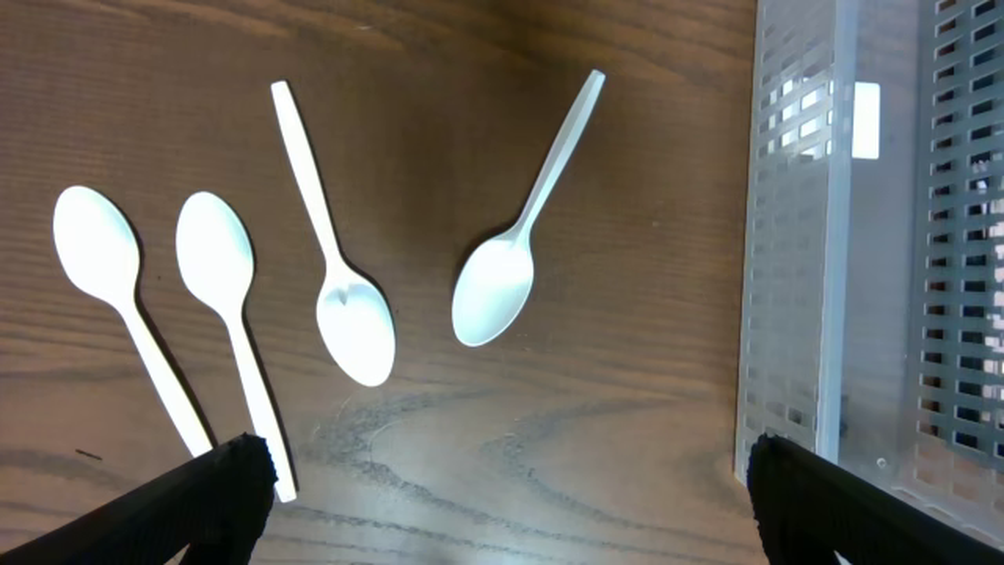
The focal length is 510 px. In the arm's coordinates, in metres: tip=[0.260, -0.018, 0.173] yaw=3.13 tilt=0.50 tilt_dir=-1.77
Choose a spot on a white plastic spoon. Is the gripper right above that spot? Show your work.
White plastic spoon: pixel (353, 313)
Spot straight below the gripper: (469, 356)
Error right in the picture: about -0.062 m
Error up in the picture: about 0.023 m
Picture right, in the arm's axes = (cos(yaw), sin(yaw)) = (cos(3.13), sin(3.13)) = (-1.000, 0.012)
Picture up, in the arm's axes = (-sin(yaw), cos(yaw)) = (-0.012, -1.000)
Move = error right * picture right + error up * picture up = -0.062 * (-1.000, 0.012) + 0.023 * (-0.012, -1.000) = (0.062, -0.024) m
Target = tip + move = (0.260, -0.018) + (0.062, -0.024) = (0.322, -0.042) m
Distance to move = sqrt(0.062^2 + (-0.024)^2) = 0.066 m
Lined up (within 0.02 m)? 0.066 >= 0.02, so no
